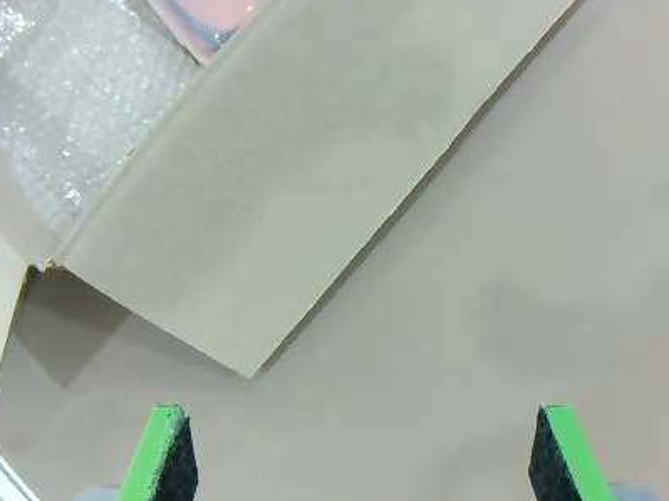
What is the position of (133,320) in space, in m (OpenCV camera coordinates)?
(-0.127, 0.043, 0.366)

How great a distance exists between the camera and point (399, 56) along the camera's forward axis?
304 millimetres

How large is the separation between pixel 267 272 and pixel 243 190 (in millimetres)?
48

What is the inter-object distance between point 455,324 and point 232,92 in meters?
0.179

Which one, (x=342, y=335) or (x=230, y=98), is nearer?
(x=230, y=98)

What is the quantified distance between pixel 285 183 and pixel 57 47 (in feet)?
0.710

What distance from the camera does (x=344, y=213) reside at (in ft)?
1.068

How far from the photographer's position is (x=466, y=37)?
316mm

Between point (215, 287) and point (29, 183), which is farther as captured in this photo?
point (29, 183)

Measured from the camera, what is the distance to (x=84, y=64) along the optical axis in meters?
0.377

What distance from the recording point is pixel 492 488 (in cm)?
33.3

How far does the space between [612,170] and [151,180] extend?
262 mm

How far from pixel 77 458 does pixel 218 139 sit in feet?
0.779

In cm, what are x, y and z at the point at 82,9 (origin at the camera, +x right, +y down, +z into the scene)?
(-18.1, -16.9, 38.1)

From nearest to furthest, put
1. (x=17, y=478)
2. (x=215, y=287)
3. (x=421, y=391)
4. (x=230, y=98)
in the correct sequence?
(x=230, y=98), (x=215, y=287), (x=421, y=391), (x=17, y=478)

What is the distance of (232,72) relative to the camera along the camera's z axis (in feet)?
0.891

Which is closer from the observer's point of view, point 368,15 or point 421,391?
point 368,15

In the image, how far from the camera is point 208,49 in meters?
0.366

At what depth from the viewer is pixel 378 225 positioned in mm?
338

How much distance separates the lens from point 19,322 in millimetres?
376

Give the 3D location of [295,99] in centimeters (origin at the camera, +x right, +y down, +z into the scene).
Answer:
(-2.0, -7.3, 29.0)

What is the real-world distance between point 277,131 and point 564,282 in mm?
185

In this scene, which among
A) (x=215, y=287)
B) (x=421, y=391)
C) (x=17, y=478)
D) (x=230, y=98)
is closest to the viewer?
(x=230, y=98)
